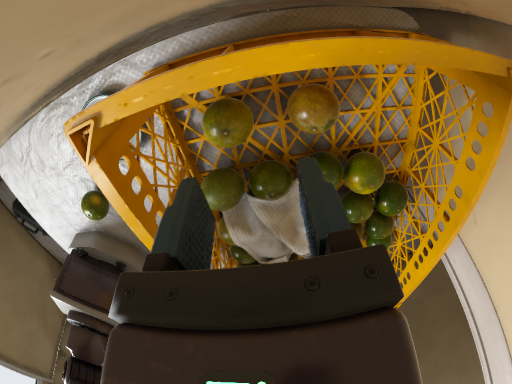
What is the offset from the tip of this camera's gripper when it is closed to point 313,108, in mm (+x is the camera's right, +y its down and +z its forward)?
(58, -81, 72)

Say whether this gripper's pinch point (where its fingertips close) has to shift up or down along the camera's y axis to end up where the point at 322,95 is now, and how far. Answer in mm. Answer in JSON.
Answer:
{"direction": "up", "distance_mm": 94}

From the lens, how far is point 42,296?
1.327m

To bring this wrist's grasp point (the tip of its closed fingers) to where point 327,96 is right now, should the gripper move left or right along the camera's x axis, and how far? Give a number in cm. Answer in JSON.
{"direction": "right", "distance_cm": 7.3}

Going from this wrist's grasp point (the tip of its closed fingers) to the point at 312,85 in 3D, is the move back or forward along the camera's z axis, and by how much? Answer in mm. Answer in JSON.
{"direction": "forward", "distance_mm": 75}

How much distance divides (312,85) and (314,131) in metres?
0.049

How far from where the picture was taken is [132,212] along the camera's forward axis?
0.159m

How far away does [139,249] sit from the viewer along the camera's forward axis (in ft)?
1.491

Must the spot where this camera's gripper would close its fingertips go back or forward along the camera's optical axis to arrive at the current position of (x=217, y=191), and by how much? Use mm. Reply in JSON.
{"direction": "forward", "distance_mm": 137}

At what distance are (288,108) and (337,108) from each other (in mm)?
51

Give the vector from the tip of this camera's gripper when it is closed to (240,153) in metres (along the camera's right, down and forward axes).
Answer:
(-0.018, -0.052, 0.166)

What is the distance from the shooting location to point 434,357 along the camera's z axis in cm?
96.0

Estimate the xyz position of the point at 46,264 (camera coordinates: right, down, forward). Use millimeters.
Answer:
(-2120, 734, 1501)

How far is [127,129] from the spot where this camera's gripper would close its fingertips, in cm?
12.3

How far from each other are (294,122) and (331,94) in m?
0.049

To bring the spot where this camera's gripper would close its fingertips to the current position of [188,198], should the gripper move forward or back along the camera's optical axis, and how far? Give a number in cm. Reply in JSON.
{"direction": "back", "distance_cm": 2.3}

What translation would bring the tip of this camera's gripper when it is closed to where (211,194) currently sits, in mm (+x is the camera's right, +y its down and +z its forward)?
(-52, 3, 139)

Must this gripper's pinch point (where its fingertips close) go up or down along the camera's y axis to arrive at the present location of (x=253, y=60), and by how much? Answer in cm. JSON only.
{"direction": "up", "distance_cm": 6.2}

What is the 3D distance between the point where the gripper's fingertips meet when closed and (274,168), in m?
0.146

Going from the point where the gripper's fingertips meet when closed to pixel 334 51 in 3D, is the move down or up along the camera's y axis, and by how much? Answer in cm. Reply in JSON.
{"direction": "up", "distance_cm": 6.8}
